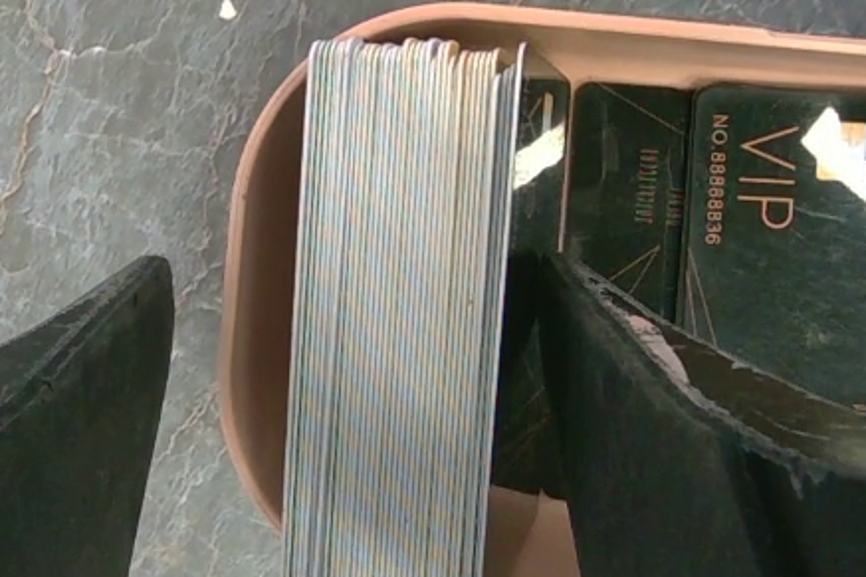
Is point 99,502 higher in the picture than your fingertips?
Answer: No.
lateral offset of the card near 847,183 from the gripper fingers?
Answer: 9.2 centimetres to the right.
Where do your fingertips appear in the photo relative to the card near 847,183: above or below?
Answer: Below.
